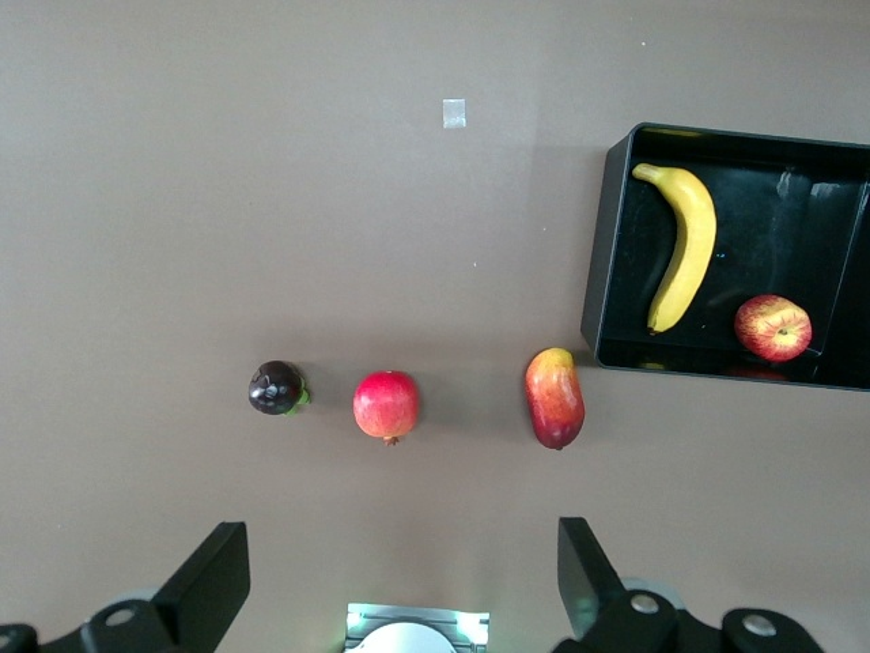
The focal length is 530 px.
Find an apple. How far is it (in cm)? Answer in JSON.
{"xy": [771, 325], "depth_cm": 56.8}
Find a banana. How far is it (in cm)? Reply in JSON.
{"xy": [684, 191], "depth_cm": 56.2}
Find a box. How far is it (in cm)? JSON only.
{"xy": [790, 196], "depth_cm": 60.1}
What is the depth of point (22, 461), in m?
0.681
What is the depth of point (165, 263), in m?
0.621
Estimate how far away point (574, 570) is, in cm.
13.1
